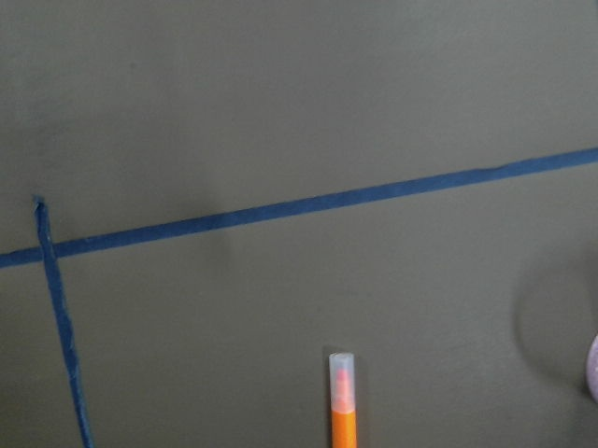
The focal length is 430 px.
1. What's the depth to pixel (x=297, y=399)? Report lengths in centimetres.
29.4 cm
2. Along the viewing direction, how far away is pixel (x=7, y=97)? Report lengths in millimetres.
279 mm
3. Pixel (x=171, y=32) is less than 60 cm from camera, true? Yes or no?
Yes
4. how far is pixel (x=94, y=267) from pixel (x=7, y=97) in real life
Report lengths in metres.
0.123 m
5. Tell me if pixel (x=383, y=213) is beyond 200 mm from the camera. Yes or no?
Yes
